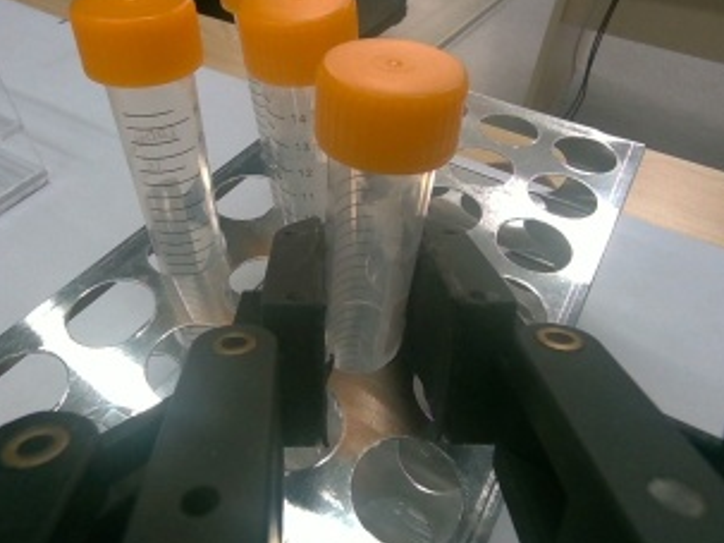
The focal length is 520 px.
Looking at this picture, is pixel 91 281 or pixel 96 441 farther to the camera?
pixel 91 281

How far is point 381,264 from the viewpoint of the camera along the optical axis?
0.082 m

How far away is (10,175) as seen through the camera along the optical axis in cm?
24.6

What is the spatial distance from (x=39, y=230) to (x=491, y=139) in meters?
0.199

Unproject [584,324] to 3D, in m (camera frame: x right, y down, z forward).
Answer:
(0.088, 0.021, 0.212)

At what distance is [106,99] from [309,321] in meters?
0.296

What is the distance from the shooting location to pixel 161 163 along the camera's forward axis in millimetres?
101

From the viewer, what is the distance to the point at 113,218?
236 mm

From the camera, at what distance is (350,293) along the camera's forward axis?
87 millimetres

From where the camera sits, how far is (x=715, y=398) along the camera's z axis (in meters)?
0.193

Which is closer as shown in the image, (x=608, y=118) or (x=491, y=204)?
(x=491, y=204)

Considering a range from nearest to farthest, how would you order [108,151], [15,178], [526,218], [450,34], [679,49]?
[526,218] < [15,178] < [108,151] < [679,49] < [450,34]

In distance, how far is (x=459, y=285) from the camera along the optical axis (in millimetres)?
80

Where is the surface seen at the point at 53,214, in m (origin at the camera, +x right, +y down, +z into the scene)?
(-0.146, -0.027, 0.235)

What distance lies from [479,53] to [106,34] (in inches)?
82.67

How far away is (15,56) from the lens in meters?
0.338

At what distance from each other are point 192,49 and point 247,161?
0.194ft

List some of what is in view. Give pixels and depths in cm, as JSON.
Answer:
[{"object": "metal rack", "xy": [553, 240], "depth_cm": 13.1}]
